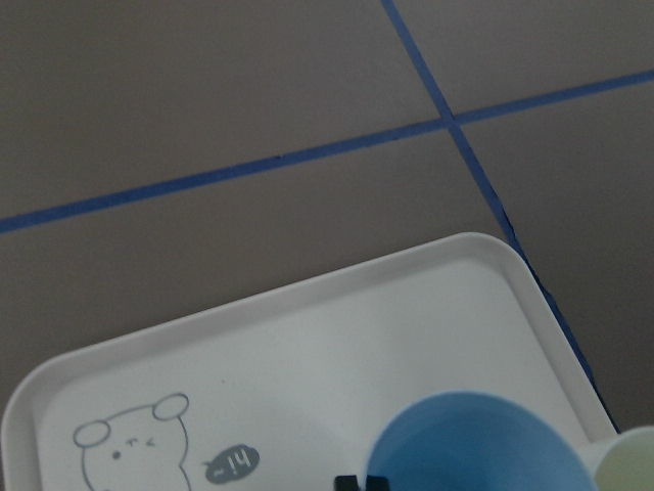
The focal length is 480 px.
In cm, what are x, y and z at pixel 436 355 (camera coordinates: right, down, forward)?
(6.5, 6.4, 28.3)

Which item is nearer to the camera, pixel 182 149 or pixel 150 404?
pixel 150 404

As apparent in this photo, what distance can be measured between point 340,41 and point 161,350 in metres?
0.27

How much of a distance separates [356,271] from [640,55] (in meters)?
0.33

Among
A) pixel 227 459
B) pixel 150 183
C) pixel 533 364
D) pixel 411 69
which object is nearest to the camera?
pixel 227 459

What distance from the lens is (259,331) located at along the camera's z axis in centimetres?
27.9

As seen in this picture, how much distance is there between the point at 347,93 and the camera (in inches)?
14.28

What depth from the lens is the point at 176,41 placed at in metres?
0.37

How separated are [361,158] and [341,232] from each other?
0.06 metres

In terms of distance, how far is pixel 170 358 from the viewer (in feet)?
0.88

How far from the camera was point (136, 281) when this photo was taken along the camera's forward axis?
0.941ft

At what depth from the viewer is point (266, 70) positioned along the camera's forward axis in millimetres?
365

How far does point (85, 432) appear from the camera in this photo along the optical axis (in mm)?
248

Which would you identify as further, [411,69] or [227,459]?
[411,69]

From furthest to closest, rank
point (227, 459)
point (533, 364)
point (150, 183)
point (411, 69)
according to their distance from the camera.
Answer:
point (411, 69)
point (150, 183)
point (533, 364)
point (227, 459)

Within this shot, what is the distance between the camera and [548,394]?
27.9 centimetres

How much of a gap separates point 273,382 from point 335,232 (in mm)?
103

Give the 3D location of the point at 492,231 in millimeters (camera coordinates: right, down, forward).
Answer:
(112, -11, 324)

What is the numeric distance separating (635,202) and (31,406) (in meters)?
0.41

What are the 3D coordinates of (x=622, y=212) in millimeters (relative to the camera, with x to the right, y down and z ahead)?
(212, -26, 340)

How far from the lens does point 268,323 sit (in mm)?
282

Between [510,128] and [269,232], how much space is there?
0.665ft

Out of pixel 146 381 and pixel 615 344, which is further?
pixel 615 344
